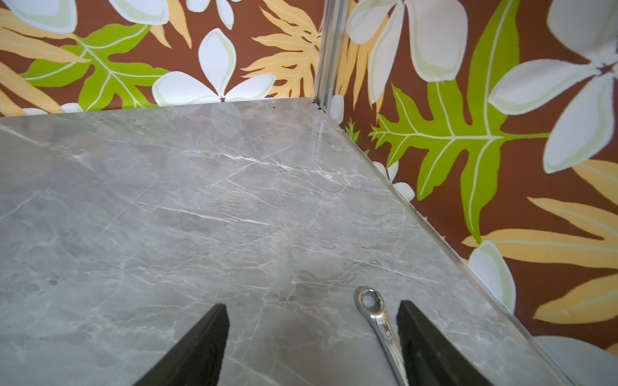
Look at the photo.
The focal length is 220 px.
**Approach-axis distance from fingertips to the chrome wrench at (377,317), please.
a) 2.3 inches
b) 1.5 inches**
a) 2.3 inches

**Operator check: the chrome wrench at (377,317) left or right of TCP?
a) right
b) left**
a) right

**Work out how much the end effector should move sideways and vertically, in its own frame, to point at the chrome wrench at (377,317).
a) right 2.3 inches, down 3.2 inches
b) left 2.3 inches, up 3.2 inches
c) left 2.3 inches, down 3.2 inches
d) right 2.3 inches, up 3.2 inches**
a) right 2.3 inches, down 3.2 inches

